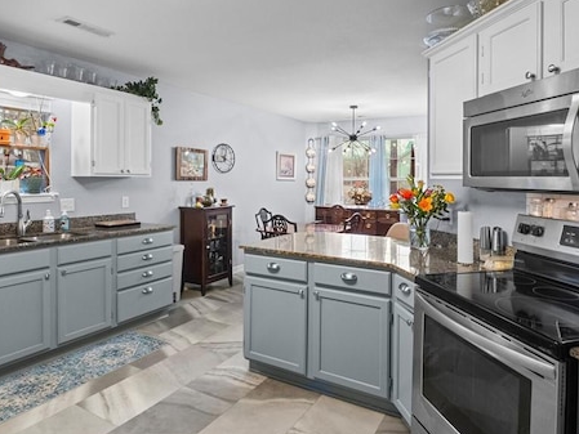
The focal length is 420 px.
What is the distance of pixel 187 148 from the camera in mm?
5474

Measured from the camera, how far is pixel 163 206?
5.22m

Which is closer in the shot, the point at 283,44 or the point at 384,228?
the point at 283,44

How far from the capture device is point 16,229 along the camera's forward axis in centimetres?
372

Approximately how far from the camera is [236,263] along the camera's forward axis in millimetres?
6447

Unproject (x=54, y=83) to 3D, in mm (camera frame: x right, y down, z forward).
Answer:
(-2012, -1158, 3709)

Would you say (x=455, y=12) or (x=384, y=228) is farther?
(x=384, y=228)

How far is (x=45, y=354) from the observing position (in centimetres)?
343

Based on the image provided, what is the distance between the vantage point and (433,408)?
183 centimetres

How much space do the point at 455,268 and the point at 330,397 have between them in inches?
46.9

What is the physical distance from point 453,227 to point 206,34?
2.44 meters

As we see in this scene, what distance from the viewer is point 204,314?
446 centimetres

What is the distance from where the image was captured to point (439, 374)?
5.94ft

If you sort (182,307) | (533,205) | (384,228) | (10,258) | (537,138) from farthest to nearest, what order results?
(384,228) > (182,307) > (10,258) > (533,205) > (537,138)

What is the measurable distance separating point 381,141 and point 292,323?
5578 mm

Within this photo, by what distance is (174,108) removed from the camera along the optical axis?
5.30 metres

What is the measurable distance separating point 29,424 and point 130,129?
278 centimetres

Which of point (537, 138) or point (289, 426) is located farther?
point (289, 426)

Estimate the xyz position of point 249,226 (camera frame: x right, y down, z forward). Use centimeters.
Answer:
(-62, 14, 673)

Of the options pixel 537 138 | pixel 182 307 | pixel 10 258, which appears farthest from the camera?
pixel 182 307

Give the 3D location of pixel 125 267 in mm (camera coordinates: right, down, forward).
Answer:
(-1503, 462, 3980)

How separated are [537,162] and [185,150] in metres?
4.46

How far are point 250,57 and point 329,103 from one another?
7.87ft
